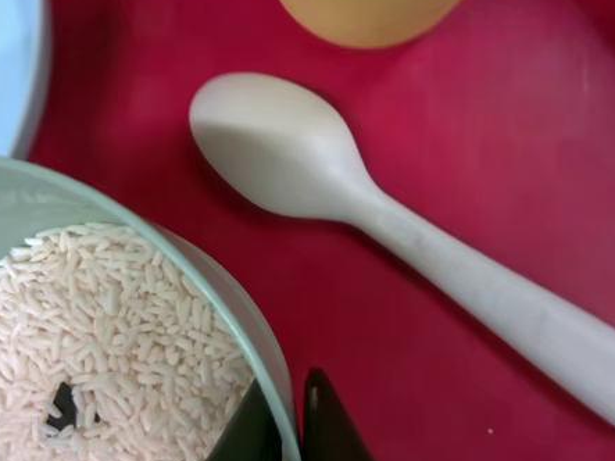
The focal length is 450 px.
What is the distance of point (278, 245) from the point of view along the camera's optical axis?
0.426 ft

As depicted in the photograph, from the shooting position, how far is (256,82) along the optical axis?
0.413 ft

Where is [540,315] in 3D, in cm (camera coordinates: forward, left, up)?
(12.5, -6.4, -2.3)

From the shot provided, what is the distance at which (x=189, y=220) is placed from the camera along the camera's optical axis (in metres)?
0.130

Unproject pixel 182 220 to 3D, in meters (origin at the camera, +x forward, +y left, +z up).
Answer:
(0.130, 0.036, 0.003)

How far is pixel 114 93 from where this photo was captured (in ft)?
0.432

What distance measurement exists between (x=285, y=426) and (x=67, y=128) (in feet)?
0.360

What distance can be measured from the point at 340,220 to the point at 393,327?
1.34 inches

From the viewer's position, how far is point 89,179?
131 mm

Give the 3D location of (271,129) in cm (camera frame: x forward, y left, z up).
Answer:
(12.4, 1.0, 2.8)

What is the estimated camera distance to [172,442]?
0.117 m

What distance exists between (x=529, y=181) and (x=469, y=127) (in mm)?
23

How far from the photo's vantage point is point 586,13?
13.3cm

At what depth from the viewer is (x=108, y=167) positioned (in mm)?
131

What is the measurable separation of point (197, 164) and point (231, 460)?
0.297ft

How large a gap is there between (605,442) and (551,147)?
0.278 ft

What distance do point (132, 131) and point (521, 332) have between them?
0.408 ft

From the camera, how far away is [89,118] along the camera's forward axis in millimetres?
131
